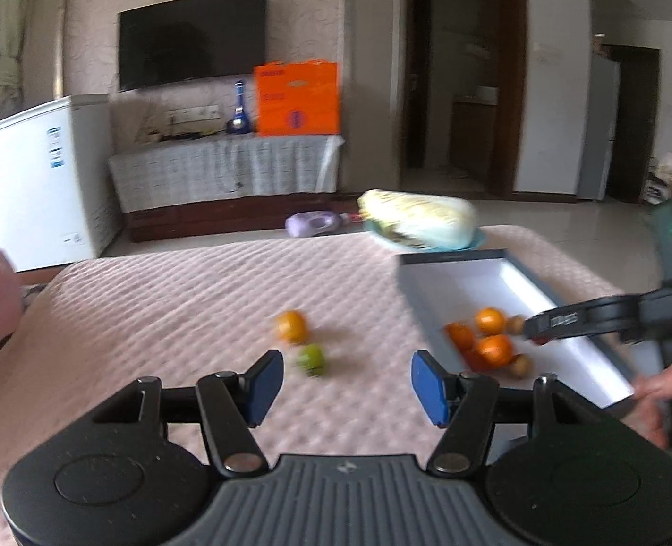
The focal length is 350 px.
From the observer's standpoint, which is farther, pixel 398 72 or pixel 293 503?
pixel 398 72

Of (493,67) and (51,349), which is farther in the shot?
(493,67)

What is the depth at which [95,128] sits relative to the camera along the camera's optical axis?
146.2 cm

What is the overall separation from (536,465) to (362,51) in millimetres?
2304

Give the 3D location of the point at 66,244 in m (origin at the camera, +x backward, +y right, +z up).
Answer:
(-1.440, -1.408, 0.149)

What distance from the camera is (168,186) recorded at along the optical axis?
1.67m

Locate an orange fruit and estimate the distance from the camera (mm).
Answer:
(292, 325), 360 mm

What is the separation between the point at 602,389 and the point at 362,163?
2.11 m

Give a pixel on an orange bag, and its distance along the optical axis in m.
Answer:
(297, 97), 1.583 m

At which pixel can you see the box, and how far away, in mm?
(457, 281), 476 mm

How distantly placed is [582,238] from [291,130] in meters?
2.03

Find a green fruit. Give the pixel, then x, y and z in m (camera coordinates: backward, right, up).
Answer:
[312, 358], at (-0.319, -0.022, -0.079)

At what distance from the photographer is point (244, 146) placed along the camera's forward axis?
1646mm

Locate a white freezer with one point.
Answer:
(32, 178)

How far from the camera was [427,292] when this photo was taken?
0.45 metres

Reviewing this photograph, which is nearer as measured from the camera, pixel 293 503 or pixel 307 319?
pixel 293 503

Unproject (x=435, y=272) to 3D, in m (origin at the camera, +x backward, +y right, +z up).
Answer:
(-0.475, 0.137, 0.001)

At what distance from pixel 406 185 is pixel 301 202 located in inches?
48.46

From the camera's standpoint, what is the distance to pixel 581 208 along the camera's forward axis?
8.625ft

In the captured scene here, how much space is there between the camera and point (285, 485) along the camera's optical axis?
0.05 meters

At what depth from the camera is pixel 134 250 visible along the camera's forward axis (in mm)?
1684

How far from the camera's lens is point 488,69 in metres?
3.07
